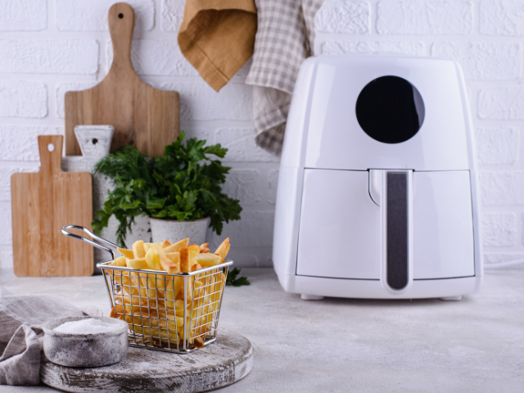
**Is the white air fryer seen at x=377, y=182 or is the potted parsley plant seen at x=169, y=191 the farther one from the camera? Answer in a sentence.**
It would be the potted parsley plant.

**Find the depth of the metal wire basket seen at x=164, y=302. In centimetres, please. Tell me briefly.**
Approximately 73.6 centimetres.

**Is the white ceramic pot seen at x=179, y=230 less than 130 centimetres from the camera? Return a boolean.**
True

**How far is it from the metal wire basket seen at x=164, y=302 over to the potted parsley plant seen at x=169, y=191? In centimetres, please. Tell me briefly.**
Somewhere around 35.2 centimetres.

